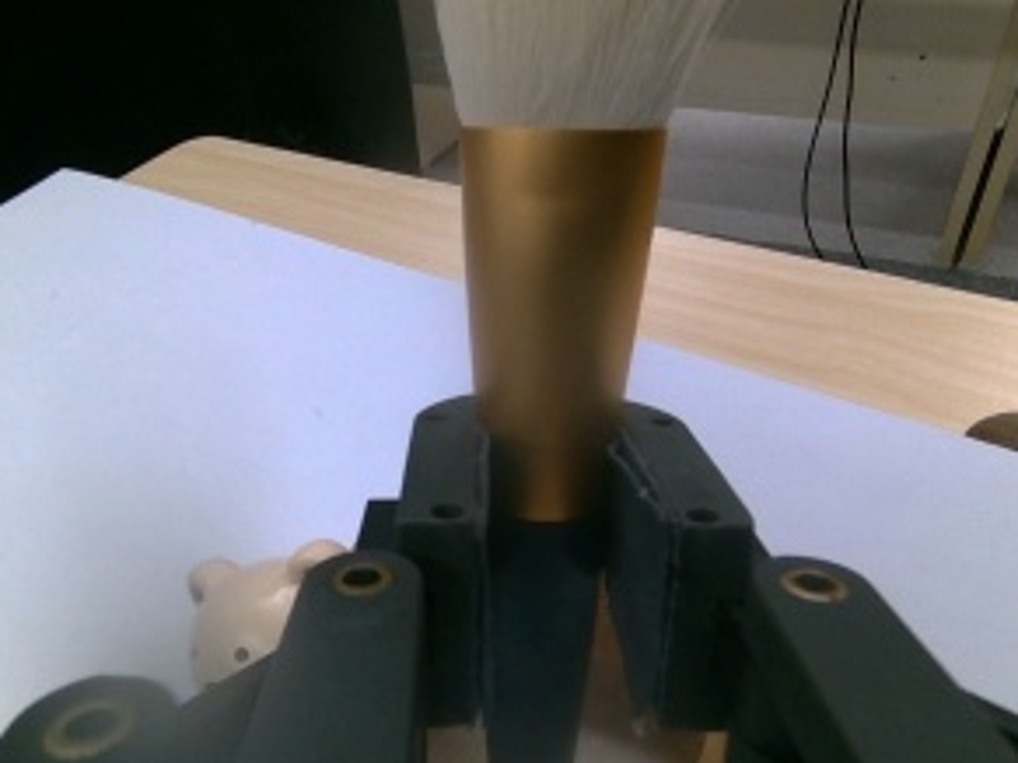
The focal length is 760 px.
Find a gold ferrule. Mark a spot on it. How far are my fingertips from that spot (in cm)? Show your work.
Where the fingertips would meet: at (534, 462), depth ≈ 11.2 cm
Gold ferrule: at (561, 190), depth ≈ 7.4 cm
Forward = object depth - fingertip depth = 7.4 - 11.2 = -3.8 cm
Right of the fingertips ≈ 0.0 cm
Down from the fingertips ≈ -2.9 cm
Distance = √(forward² + right² + down²) = √((-3.8)² + 0.0² + (-2.9)²) = 4.8 cm
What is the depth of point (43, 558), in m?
0.253
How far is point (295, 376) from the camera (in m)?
0.301
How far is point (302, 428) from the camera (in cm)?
27.9
